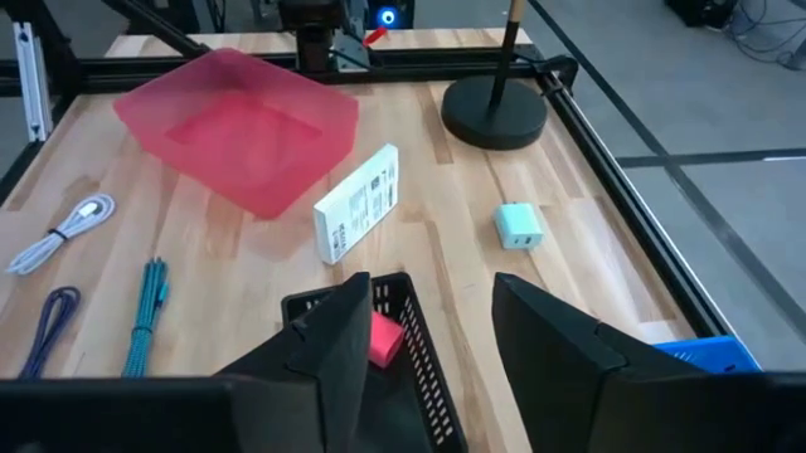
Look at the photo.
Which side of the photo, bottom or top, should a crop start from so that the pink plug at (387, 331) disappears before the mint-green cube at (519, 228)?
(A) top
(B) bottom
(B)
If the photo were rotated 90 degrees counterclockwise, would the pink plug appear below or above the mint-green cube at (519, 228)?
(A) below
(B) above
(A)
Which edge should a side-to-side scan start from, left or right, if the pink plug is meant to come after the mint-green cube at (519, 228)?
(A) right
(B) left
(A)
